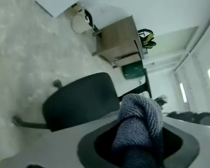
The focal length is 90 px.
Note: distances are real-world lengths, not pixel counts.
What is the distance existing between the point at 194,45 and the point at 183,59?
1.258 metres

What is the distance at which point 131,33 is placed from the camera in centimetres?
106.8

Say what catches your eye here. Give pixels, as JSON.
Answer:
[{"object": "cloth", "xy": [137, 125]}]

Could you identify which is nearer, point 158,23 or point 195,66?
point 158,23

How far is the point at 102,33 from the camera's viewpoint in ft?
4.493

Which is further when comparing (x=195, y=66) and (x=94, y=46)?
(x=195, y=66)

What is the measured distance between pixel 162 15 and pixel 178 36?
1413 millimetres

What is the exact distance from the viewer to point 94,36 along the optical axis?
5.007 feet

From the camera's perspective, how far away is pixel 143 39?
1.280 meters

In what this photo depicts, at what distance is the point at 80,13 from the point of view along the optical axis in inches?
37.73

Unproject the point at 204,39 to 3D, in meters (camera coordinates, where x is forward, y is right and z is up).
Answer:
(1.388, 3.016, 1.376)

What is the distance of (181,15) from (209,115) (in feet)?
6.236

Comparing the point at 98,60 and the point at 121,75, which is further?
the point at 121,75

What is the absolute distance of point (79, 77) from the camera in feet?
3.523

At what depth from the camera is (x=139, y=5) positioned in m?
0.984

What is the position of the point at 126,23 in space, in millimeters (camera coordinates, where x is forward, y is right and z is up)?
(1131, 279, 920)

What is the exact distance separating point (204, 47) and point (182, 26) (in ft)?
4.932

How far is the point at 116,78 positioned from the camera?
2147 millimetres
